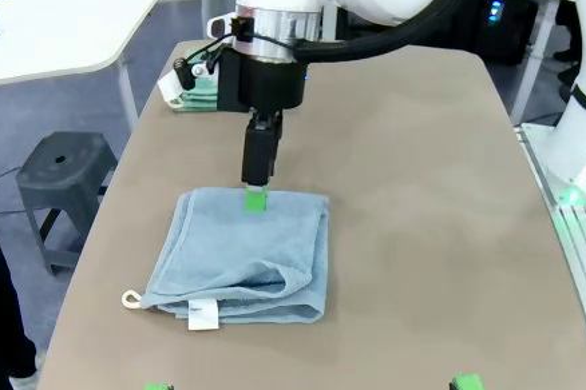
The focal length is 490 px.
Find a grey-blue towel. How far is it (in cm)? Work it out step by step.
Pixel: (244, 258)
Edges: (161, 252), (328, 261)
Apparent size = √((328 - 161)² + (261 - 252)²) = 167 px
True size ≈ 19.4 cm
Depth = focal length × true size / apparent size = 490 × 19.4 / 167 = 56.9 cm
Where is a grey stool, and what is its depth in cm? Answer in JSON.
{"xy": [74, 171], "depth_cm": 129.6}
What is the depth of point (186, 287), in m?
0.521
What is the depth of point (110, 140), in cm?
206.7
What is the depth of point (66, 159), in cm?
133.1
